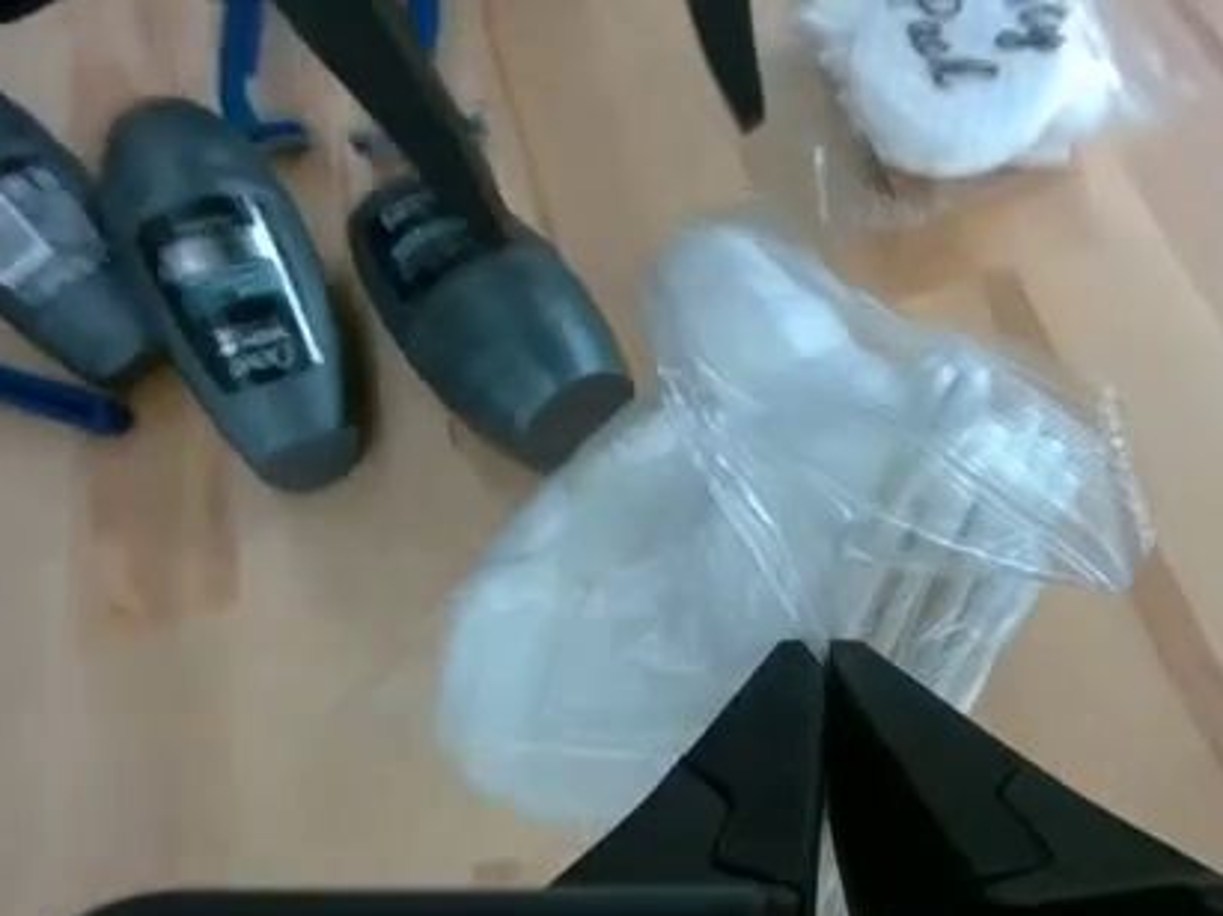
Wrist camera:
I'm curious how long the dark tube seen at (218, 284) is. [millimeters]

Probably 115 mm.

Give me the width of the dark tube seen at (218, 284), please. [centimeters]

I'd say 4.2 cm.

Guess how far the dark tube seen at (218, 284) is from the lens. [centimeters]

Approximately 23.9 cm.

